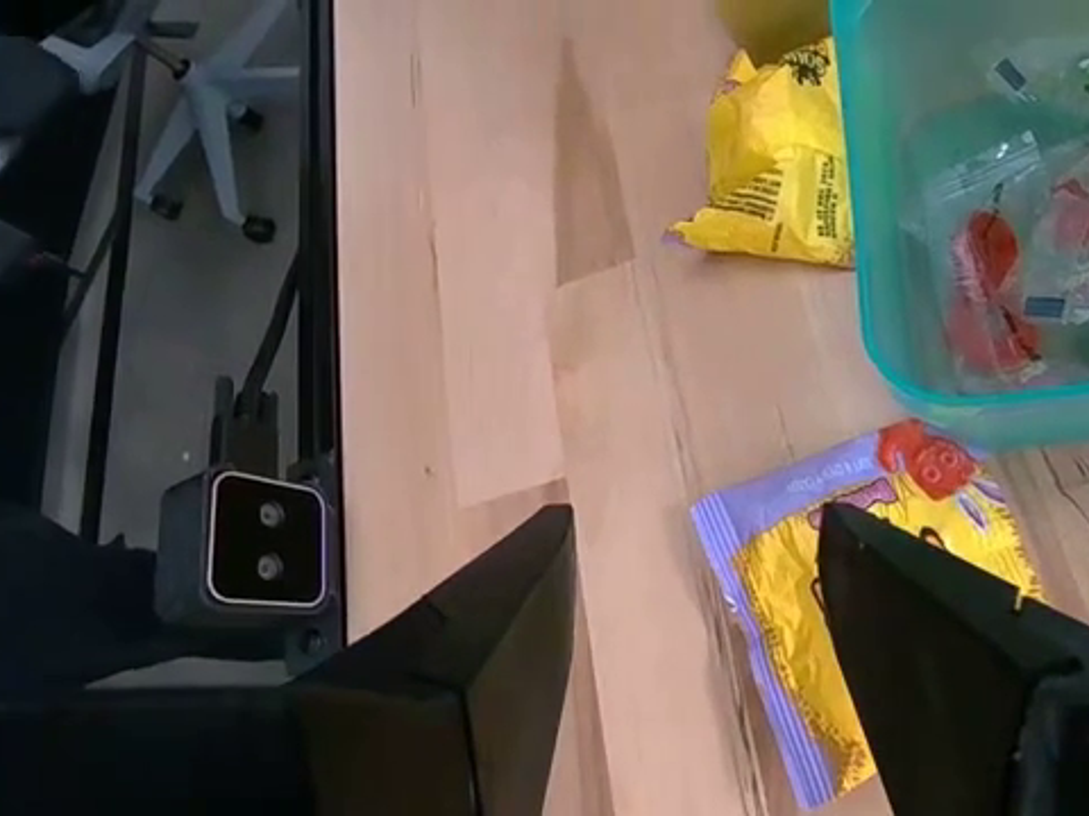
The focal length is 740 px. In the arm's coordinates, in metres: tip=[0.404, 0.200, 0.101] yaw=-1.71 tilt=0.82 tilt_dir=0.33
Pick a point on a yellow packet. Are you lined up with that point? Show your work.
Yellow packet: at (802, 613)
Going straight down, the gripper lands at: (846, 599)
Gap right in the picture ≈ -0.009 m
Gap up in the picture ≈ -0.004 m
Picture right, in the arm's axes = (cos(yaw), sin(yaw)) = (cos(-1.71), sin(-1.71)) = (-0.139, -0.990)
Picture up, in the arm's axes = (-sin(yaw), cos(yaw)) = (0.990, -0.139)
Move = gap right * picture right + gap up * picture up = -0.009 * (-0.139, -0.990) + (-0.004) * (0.990, -0.139) = (-0.003, 0.009) m
Goal = tip + move = (0.404, 0.200) + (-0.003, 0.009) = (0.401, 0.209) m
Distance to move = sqrt((-0.003)^2 + 0.009^2) = 0.009 m
Lined up (within 0.02 m)? 0.009 < 0.02, so yes
